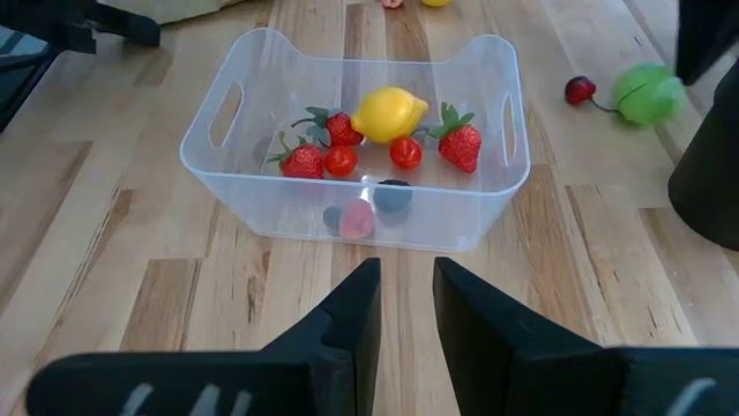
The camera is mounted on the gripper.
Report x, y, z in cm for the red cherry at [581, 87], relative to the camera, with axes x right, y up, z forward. (17.9, 10.7, 32.8)
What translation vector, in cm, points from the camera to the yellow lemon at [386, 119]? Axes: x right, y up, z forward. (0.7, 6.6, 27.7)
